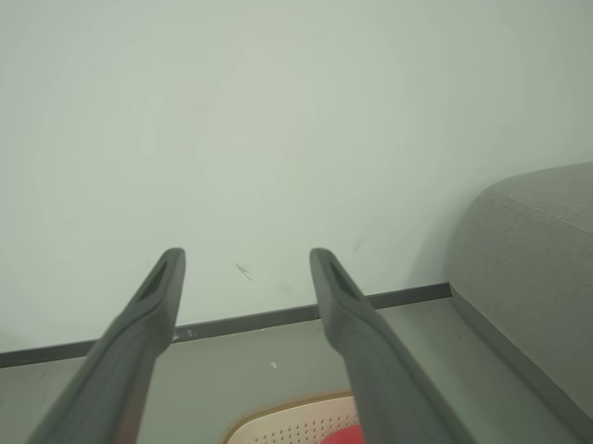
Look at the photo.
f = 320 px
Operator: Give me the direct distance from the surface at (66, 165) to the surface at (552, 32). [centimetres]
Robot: roughly 93.0 cm
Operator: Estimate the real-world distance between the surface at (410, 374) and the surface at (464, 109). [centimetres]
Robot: roughly 69.3 cm
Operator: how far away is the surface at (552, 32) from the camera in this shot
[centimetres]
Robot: roughly 60.4 cm
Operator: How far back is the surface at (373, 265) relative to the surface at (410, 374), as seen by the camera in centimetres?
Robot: roughly 71.3 cm
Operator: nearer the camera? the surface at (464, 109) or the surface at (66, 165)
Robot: the surface at (66, 165)
